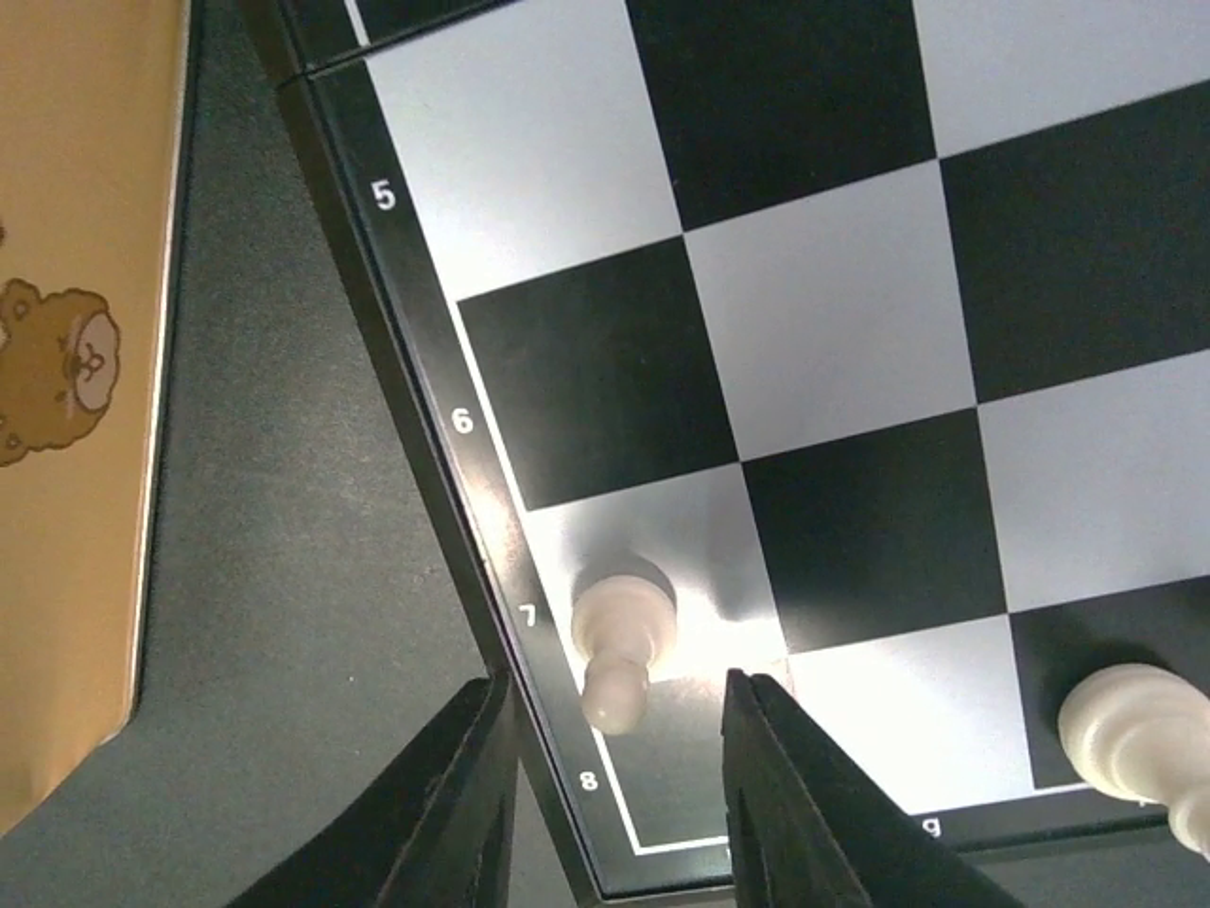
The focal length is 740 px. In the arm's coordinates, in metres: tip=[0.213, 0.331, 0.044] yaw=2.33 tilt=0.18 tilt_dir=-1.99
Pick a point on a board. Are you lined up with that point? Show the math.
Board: at (796, 313)
Where the gripper would land: (618, 713)
Offset right in the image ≈ 0.022 m
Offset up in the image ≈ 0.049 m
Image right, in the arm's axes = (cos(yaw), sin(yaw)) = (cos(2.33), sin(2.33)) = (-0.688, 0.725)
Image up, in the arm's axes = (-sin(yaw), cos(yaw)) = (-0.725, -0.688)
Move = offset right * image right + offset up * image up = 0.022 * (-0.688, 0.725) + 0.049 * (-0.725, -0.688) = (-0.051, -0.018) m
Goal = tip + move = (0.213, 0.331) + (-0.051, -0.018) = (0.162, 0.313) m
Distance to move = sqrt((-0.051)^2 + (-0.018)^2) = 0.054 m
Lined up (within 0.02 m)? 0.054 >= 0.02, so no
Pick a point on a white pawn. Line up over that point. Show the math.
White pawn: at (1131, 719)
Where the gripper would land: (618, 713)
Offset right in the image ≈ 0.069 m
Offset up in the image ≈ -0.004 m
Image right, in the arm's axes = (cos(yaw), sin(yaw)) = (cos(2.33), sin(2.33)) = (-0.688, 0.725)
Image up, in the arm's axes = (-sin(yaw), cos(yaw)) = (-0.725, -0.688)
Move = offset right * image right + offset up * image up = 0.069 * (-0.688, 0.725) + (-0.004) * (-0.725, -0.688) = (-0.045, 0.053) m
Goal = tip + move = (0.213, 0.331) + (-0.045, 0.053) = (0.168, 0.384) m
Distance to move = sqrt((-0.045)^2 + 0.053^2) = 0.070 m
Already lined up (within 0.02 m)? 0.070 >= 0.02, so no
